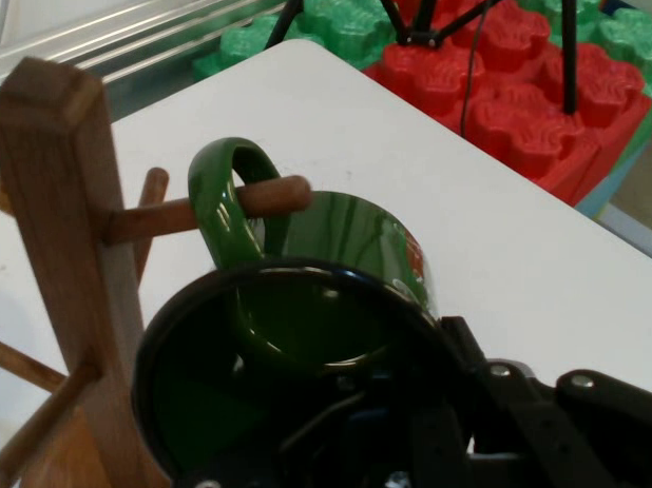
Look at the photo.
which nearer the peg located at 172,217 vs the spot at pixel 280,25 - The peg located at 172,217
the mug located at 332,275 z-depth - 6 in
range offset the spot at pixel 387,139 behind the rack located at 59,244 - 19 in
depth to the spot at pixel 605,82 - 34 in
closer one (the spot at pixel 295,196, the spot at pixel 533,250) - The spot at pixel 295,196
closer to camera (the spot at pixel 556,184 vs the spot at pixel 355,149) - The spot at pixel 355,149
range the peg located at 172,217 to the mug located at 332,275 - 2 in
